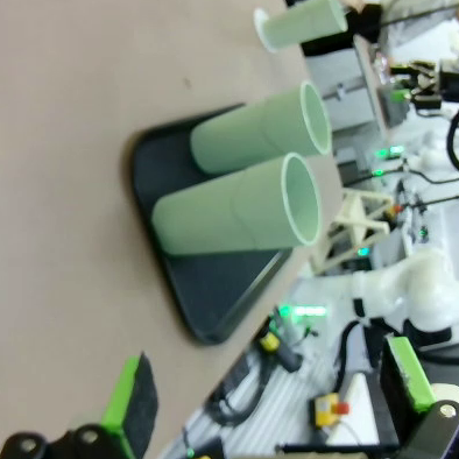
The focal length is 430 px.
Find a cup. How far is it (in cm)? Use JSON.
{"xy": [259, 207], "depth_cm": 36.9}
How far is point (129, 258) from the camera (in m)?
0.41
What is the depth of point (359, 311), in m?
0.96
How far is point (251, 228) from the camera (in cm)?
37.9
